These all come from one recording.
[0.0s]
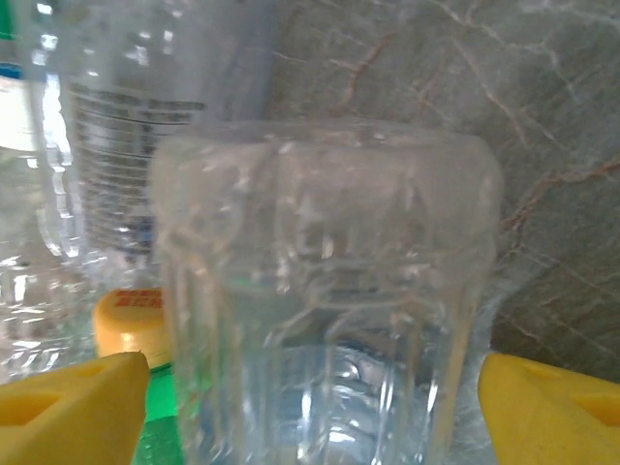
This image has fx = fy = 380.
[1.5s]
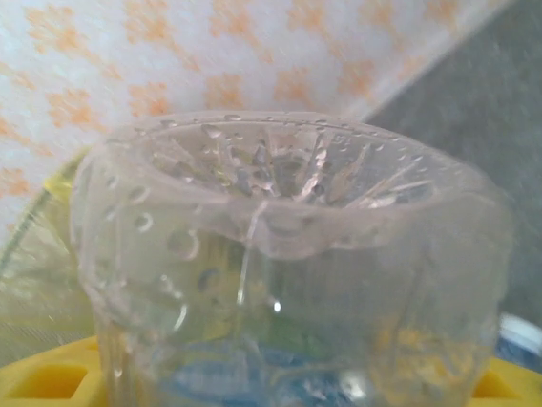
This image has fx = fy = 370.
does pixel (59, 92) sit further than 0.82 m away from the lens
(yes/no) No
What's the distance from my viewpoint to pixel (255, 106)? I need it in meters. 0.517 m
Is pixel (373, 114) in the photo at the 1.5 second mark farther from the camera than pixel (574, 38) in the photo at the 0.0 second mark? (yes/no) Yes
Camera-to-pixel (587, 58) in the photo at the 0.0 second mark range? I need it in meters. 0.071 m
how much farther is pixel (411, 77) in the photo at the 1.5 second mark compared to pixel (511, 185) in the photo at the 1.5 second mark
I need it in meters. 0.146 m
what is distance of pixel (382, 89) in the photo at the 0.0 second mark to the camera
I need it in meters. 0.094 m
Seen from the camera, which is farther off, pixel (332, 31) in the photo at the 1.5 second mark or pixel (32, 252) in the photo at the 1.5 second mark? Pixel (332, 31) in the photo at the 1.5 second mark
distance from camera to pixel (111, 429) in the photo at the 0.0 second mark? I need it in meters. 0.077 m
